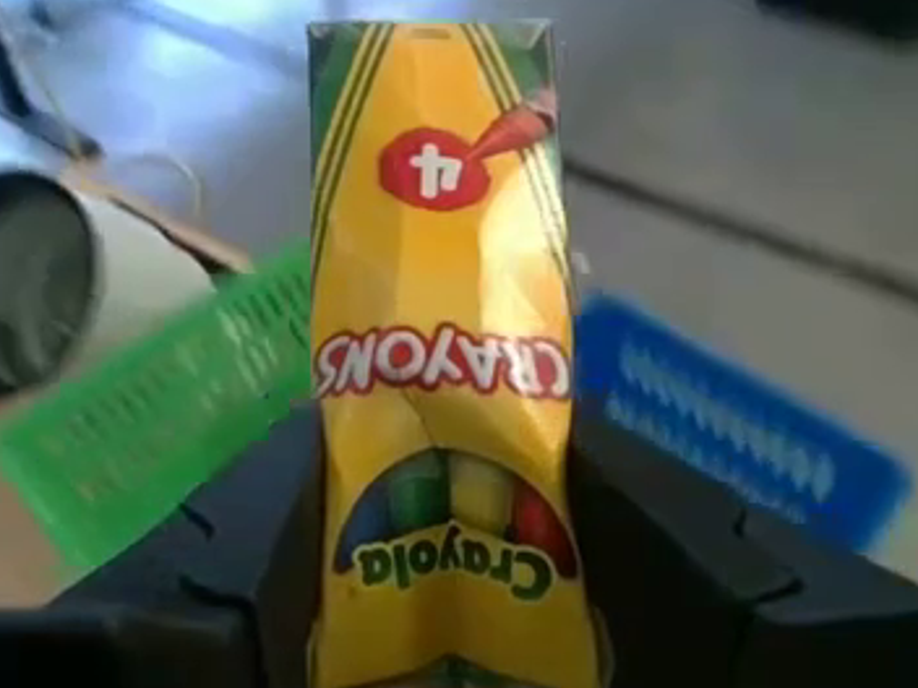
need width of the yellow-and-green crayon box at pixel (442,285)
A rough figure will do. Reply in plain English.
The yellow-and-green crayon box at pixel (442,285) has a width of 3 centimetres.
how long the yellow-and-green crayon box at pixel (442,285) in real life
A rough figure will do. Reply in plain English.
The real-world length of the yellow-and-green crayon box at pixel (442,285) comes to approximately 8 centimetres.
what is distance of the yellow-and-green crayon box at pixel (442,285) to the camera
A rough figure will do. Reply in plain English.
The range from the camera to the yellow-and-green crayon box at pixel (442,285) is 10 centimetres.
